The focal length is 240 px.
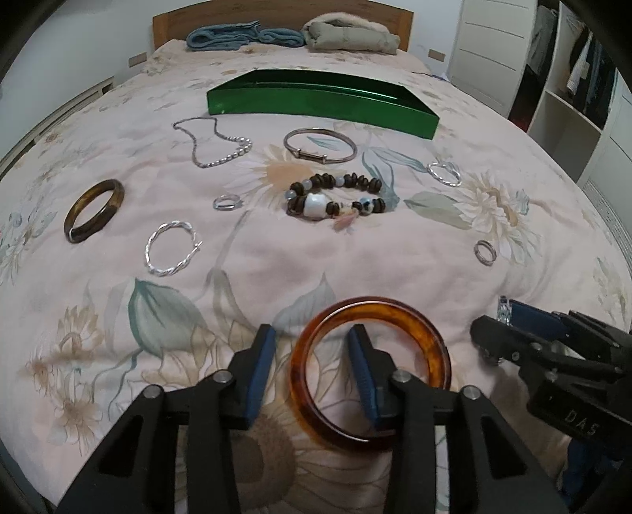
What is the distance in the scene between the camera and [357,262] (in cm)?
13.2

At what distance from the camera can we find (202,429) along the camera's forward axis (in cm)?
4.9

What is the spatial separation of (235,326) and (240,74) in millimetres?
651

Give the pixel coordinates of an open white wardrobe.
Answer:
(572, 91)

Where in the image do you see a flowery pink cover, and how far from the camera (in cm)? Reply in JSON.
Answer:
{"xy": [276, 269], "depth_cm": 12.6}

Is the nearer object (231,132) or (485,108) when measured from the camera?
(231,132)

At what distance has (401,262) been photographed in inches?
5.28

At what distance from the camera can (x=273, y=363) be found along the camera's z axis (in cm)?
10.0

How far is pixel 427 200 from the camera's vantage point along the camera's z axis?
0.571 ft

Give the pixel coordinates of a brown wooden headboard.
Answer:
[283, 12]

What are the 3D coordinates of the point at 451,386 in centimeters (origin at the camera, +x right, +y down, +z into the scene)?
(6.8, 5.9, 9.5)

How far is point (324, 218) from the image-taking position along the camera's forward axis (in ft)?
0.492

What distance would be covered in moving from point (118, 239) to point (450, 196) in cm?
26.9

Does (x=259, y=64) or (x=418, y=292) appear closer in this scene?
(x=418, y=292)

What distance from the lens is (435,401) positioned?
66mm

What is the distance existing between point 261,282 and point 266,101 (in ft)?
0.798

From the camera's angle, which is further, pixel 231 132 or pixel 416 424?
pixel 231 132

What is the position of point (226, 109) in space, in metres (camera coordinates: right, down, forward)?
(-0.112, -0.201, 0.250)

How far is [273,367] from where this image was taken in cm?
9.9

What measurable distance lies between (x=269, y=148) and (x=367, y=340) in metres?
0.182
